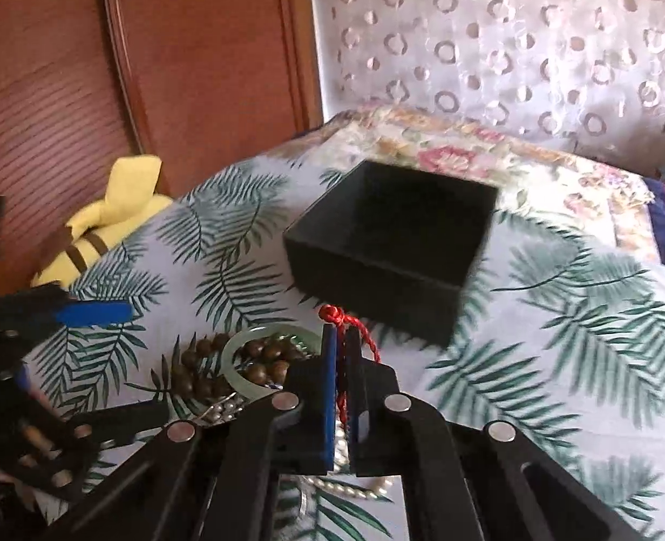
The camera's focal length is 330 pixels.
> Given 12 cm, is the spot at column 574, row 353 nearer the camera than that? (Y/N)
N
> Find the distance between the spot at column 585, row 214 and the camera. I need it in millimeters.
745 mm
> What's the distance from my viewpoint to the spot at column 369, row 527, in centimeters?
13.4 cm
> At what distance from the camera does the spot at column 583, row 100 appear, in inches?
50.2 in
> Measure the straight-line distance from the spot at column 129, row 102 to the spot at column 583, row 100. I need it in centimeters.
209.1 cm
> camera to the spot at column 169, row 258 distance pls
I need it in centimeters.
31.7 cm
